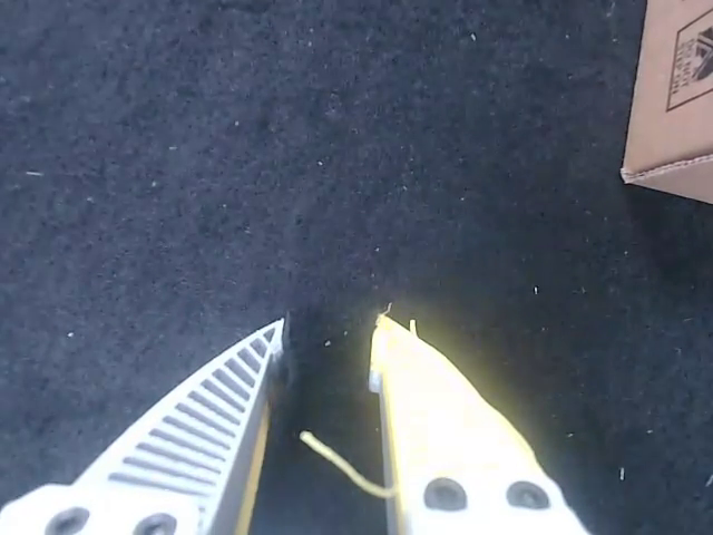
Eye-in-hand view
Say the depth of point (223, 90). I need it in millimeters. 138
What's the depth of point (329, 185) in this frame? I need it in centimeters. 14.0
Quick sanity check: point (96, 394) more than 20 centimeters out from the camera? Nope.
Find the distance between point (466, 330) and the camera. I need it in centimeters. 14.3
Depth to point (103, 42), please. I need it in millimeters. 135
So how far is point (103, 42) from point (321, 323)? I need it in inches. 3.7
